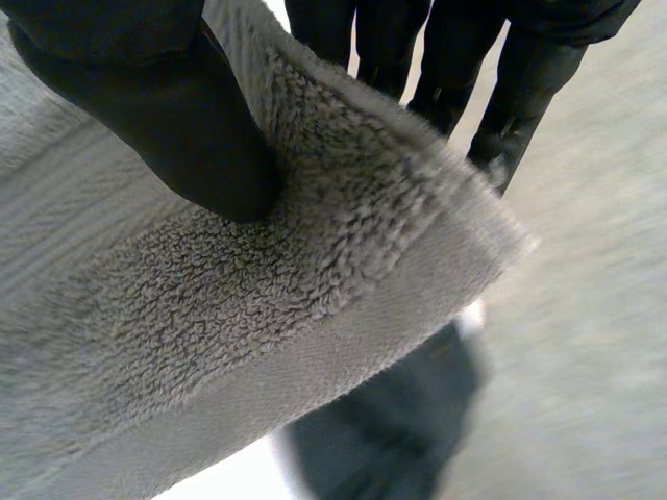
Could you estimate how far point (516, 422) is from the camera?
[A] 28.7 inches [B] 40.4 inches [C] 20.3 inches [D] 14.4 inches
[A] 28.7 inches
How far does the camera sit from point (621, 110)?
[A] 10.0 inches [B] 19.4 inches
[B] 19.4 inches
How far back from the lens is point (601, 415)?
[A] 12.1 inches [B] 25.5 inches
[B] 25.5 inches
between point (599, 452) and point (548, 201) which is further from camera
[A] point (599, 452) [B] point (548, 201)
[A] point (599, 452)
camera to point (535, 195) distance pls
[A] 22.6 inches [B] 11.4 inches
[A] 22.6 inches
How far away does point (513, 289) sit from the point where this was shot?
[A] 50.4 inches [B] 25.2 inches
[B] 25.2 inches
